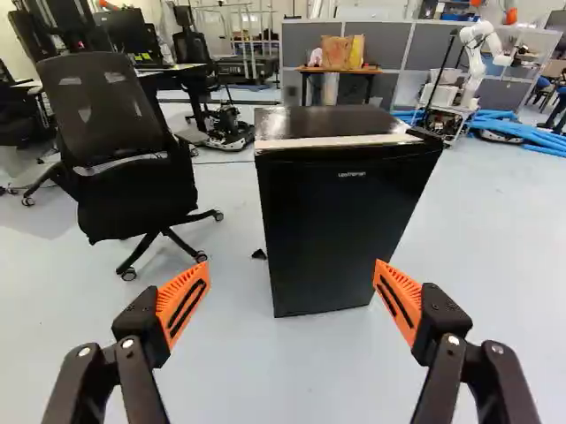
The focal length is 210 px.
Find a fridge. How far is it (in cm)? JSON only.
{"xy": [346, 215], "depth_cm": 60.3}
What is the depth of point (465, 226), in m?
1.423
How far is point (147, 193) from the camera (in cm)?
90.3
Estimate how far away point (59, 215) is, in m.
1.576
